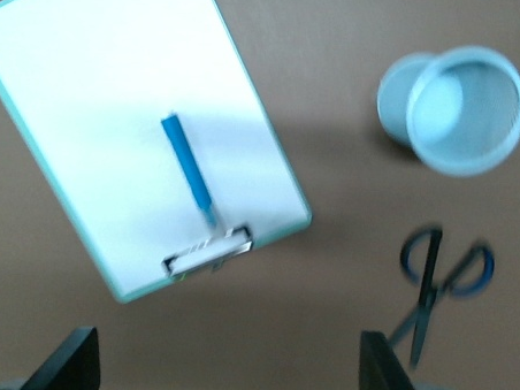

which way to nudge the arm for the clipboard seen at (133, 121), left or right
Left
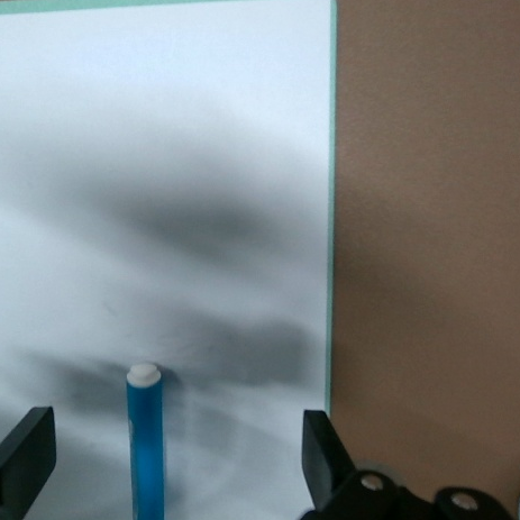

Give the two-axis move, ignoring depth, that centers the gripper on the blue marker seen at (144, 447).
0.019 metres left and 0.026 metres down
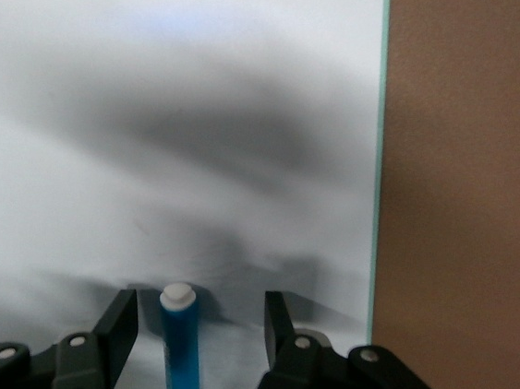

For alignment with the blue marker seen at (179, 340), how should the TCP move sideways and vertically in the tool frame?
0.010 metres left and 0.008 metres down
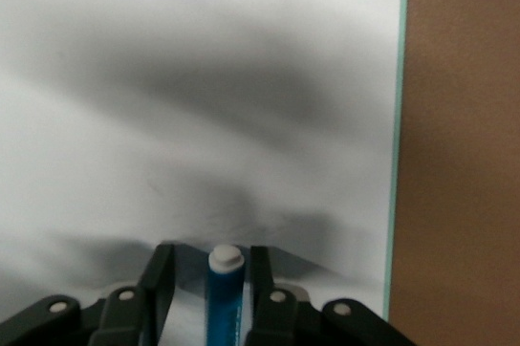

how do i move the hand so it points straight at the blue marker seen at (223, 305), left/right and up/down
0.005 metres right and 0.008 metres down
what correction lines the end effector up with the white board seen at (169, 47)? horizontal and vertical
0.015 metres left and 0.095 metres up
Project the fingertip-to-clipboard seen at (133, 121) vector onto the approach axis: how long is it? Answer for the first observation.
0.274 metres
